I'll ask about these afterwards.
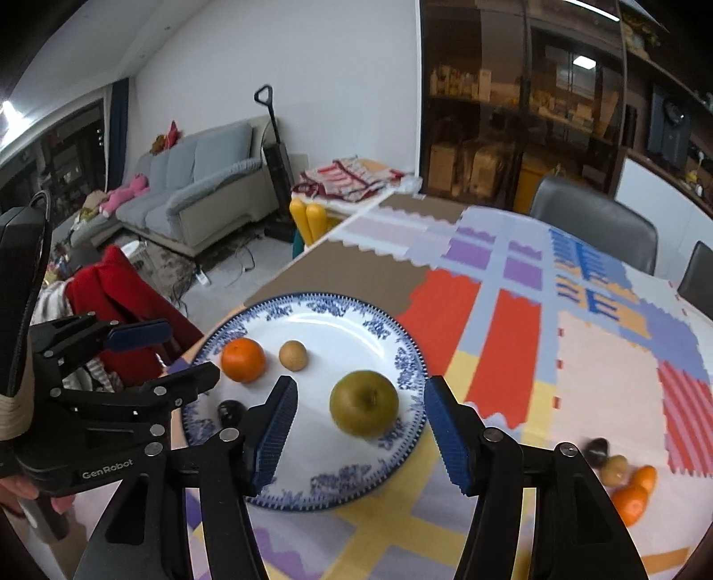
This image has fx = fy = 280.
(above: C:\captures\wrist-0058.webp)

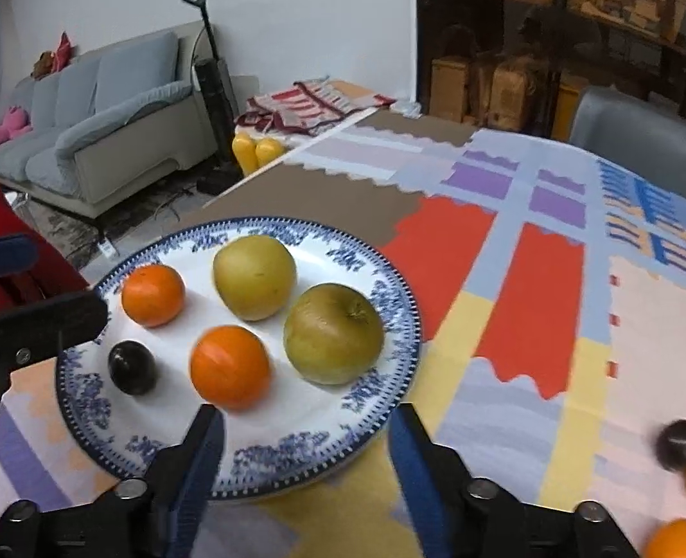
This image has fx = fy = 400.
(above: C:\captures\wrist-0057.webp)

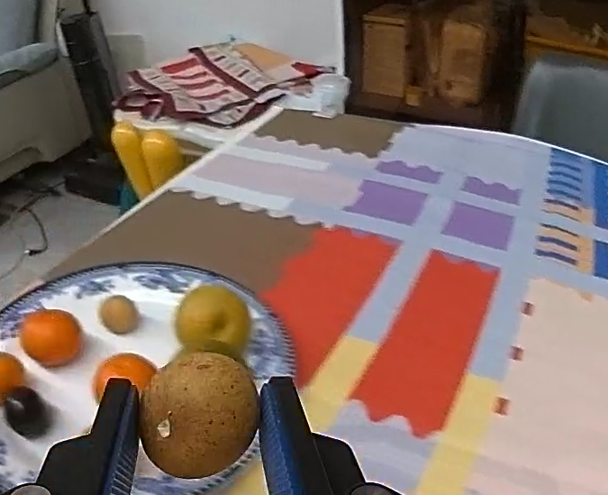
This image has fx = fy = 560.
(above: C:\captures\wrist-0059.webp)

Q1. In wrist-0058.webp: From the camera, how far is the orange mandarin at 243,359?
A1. Approximately 20.8 cm.

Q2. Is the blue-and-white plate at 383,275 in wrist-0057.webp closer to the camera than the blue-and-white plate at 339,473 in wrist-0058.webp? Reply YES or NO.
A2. NO.

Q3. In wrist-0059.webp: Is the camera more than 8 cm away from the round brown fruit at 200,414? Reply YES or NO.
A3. YES.

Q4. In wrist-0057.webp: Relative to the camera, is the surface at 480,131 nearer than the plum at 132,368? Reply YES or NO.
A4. NO.

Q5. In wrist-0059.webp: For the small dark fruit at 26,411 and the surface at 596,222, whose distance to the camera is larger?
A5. The surface at 596,222.

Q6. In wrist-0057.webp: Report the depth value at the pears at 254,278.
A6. Approximately 20.5 cm.

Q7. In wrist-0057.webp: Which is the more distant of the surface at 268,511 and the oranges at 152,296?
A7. The oranges at 152,296.

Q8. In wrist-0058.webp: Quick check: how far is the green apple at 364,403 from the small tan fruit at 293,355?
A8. Approximately 8.5 cm.

